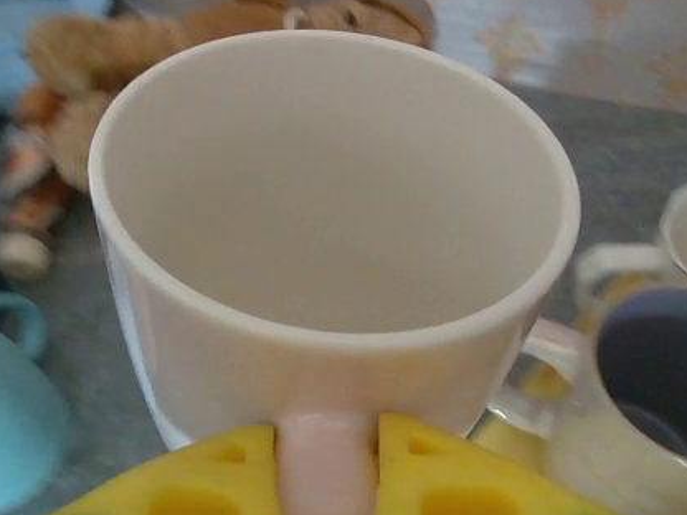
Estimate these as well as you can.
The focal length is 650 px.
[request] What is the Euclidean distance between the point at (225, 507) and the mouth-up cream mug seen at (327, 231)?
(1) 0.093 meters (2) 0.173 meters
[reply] 1
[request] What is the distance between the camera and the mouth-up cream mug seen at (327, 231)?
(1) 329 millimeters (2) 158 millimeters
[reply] 2
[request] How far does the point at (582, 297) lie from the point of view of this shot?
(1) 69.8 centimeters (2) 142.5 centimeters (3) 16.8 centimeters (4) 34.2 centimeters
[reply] 4
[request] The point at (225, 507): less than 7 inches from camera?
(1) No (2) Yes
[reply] 2
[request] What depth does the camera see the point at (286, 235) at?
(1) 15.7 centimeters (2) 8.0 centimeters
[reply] 1
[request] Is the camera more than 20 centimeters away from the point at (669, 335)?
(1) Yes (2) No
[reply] 1
